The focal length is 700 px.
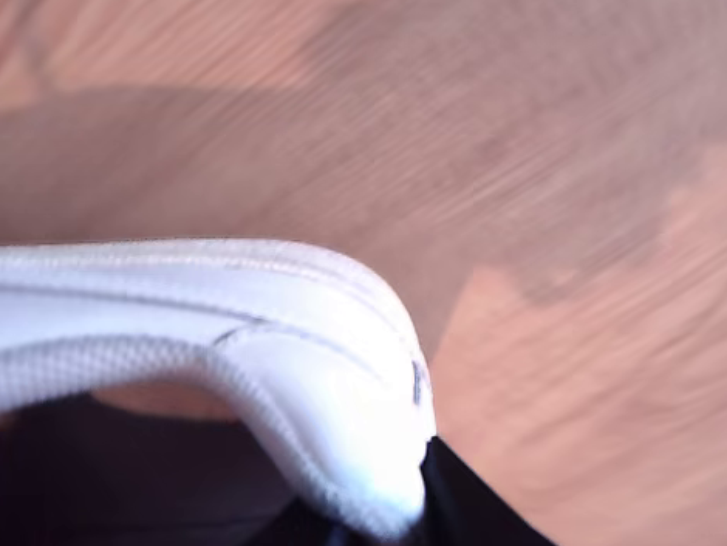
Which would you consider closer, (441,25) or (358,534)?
(358,534)

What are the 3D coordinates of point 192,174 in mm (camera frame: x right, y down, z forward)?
(-45, -26, 189)

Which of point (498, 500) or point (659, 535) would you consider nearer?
point (498, 500)

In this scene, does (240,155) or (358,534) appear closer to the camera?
(358,534)

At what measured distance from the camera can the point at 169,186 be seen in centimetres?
19.0

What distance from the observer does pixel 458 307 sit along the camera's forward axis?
7.75 inches

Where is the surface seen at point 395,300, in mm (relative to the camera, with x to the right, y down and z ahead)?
(9, 8, 196)

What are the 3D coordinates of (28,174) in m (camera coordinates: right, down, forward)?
(-0.088, -0.026, 0.190)

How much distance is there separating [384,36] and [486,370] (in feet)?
0.31

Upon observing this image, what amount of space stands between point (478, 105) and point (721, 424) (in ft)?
0.39

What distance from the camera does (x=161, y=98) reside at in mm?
185

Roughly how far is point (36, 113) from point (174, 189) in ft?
0.13

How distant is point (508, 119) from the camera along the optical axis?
0.19m

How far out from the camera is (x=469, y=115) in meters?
0.19

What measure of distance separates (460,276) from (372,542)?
4.36 inches

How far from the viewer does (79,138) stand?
18.8 cm

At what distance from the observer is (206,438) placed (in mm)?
192

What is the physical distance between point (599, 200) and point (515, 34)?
4.9 centimetres

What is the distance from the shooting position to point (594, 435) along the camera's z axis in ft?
0.67

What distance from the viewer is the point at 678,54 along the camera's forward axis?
182 millimetres

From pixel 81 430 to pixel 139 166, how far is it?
0.07 metres
